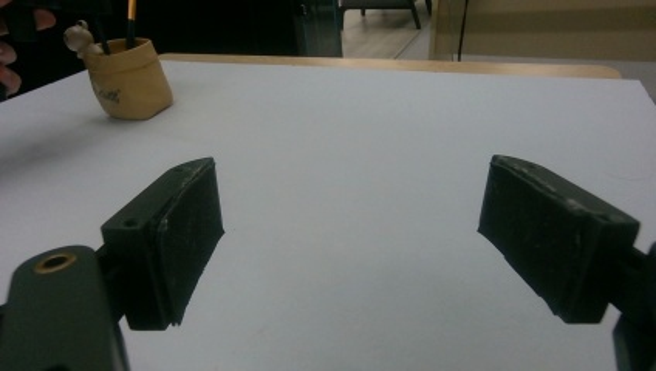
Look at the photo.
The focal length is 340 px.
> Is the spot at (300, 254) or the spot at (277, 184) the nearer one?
The spot at (300, 254).
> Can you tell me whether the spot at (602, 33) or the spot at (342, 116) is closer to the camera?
The spot at (342, 116).
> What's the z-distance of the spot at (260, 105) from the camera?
39.1 cm.
